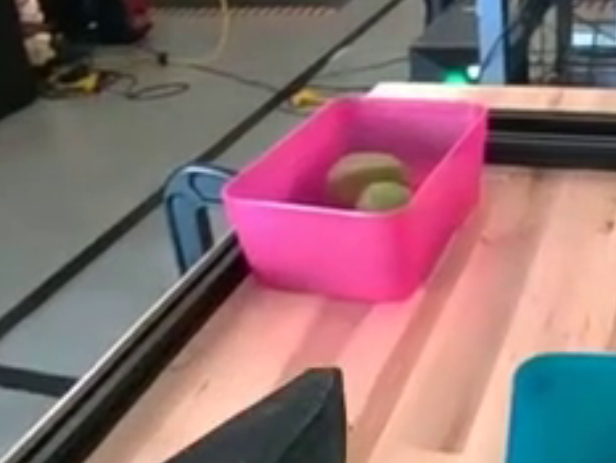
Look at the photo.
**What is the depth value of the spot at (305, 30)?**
4.41 meters

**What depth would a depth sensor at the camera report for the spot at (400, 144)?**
0.66 meters

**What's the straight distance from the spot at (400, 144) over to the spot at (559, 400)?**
0.34 meters

